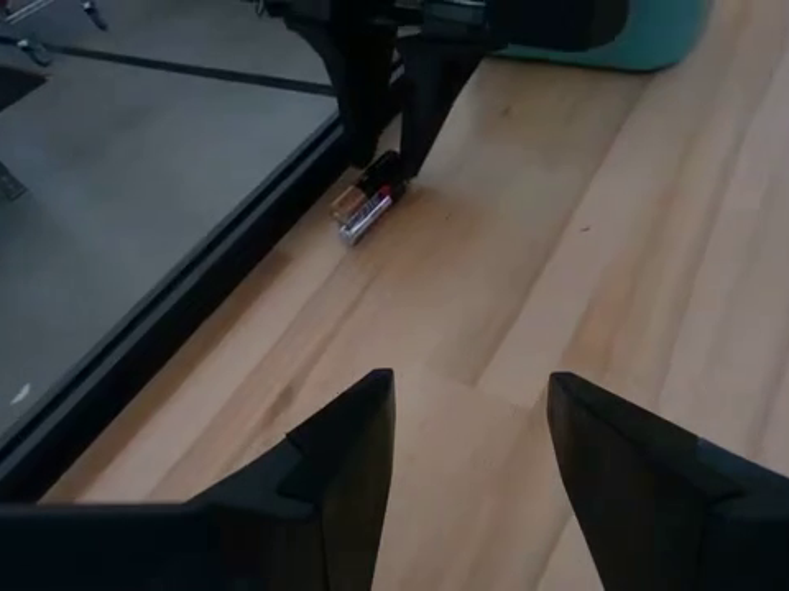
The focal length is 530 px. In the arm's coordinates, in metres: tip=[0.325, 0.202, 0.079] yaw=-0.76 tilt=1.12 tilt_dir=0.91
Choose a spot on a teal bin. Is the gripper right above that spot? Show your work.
Teal bin: pixel (656, 40)
Where the gripper would land: (503, 531)
Offset right in the picture ≈ 0.110 m
Offset up in the picture ≈ 0.234 m
Picture right, in the arm's axes = (cos(yaw), sin(yaw)) = (cos(-0.76), sin(-0.76)) = (0.725, -0.689)
Picture up, in the arm's axes = (-sin(yaw), cos(yaw)) = (0.689, 0.725)
Move = offset right × picture right + offset up × picture up = 0.110 × (0.725, -0.689) + 0.234 × (0.689, 0.725) = (0.241, 0.094) m
New position = tip + move = (0.325, 0.202) + (0.241, 0.094) = (0.566, 0.296) m
Distance to move = √(0.241² + 0.094²) = 0.259 m
Lined up (within 0.02 m)? 0.259 ≥ 0.02, so no
